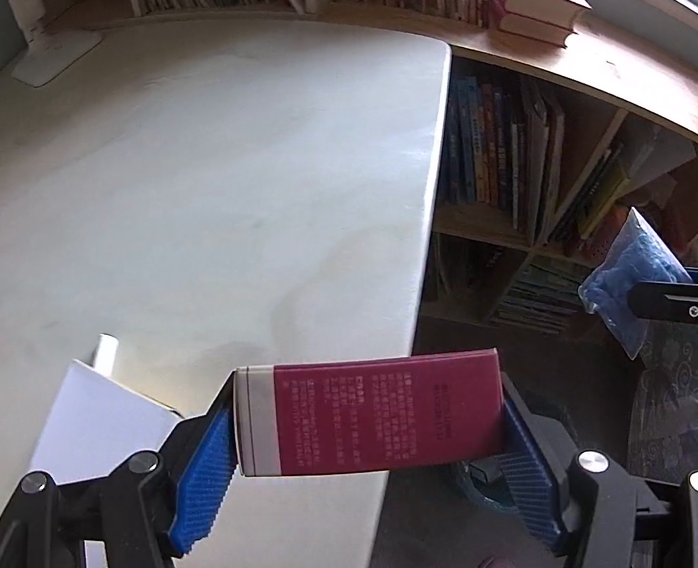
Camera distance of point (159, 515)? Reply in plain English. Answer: In camera coordinates, point (159, 515) has a depth of 63 mm.
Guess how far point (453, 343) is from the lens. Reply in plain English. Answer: By my estimate, point (453, 343) is 1046 mm from the camera.
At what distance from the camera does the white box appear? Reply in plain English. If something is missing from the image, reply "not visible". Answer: The camera sees the white box at a depth of 160 mm.
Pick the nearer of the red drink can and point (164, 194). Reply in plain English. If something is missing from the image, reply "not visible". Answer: not visible
